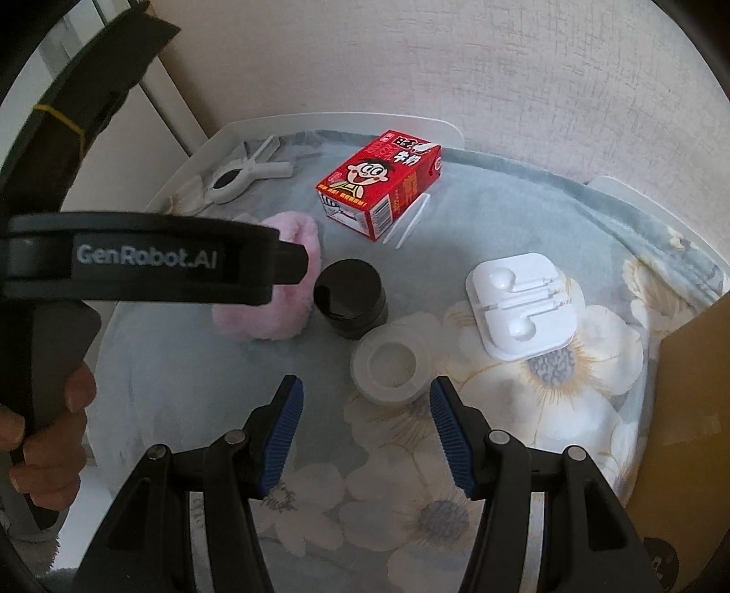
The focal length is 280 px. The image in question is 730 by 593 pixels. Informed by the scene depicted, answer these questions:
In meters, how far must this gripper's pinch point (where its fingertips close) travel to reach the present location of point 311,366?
0.04

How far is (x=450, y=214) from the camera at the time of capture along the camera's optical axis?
0.18 m

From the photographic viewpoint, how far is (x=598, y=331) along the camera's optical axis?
0.405 ft

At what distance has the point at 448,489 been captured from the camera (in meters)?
0.11

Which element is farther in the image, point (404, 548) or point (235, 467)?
point (404, 548)

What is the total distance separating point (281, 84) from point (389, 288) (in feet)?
0.70

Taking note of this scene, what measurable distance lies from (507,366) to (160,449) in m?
0.15

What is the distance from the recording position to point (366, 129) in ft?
0.67

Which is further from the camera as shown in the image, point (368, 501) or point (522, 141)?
point (522, 141)

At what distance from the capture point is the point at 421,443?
0.12 m

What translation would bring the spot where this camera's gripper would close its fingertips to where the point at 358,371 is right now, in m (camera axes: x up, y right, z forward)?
(0.005, -0.004, 0.013)

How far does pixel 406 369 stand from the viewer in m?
0.14

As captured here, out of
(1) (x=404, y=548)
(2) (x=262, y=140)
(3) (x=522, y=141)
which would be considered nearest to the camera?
(1) (x=404, y=548)

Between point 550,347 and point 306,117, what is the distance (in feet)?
0.87

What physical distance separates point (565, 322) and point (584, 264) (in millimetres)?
56

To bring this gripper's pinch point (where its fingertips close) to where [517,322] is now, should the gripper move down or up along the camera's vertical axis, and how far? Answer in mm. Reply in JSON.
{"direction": "up", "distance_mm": 31}

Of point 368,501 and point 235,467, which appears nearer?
point 235,467

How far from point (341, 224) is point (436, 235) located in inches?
2.59

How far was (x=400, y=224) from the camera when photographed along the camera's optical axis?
179 millimetres

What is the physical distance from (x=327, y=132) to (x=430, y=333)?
0.20 metres

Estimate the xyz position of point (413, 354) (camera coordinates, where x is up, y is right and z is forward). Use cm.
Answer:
(-2.2, 2.6, 14.2)

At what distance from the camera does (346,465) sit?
12.6 centimetres

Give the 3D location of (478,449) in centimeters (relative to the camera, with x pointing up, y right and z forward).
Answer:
(-4.1, 3.4, 7.1)

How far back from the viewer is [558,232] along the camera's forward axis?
0.508ft

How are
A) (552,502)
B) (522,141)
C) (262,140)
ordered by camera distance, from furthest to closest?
1. (262,140)
2. (522,141)
3. (552,502)

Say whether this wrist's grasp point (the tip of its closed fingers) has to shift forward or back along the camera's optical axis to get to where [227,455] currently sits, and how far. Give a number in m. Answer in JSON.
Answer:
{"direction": "back", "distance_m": 0.064}

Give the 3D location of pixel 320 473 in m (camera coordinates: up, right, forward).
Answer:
(-0.084, -0.022, 0.126)
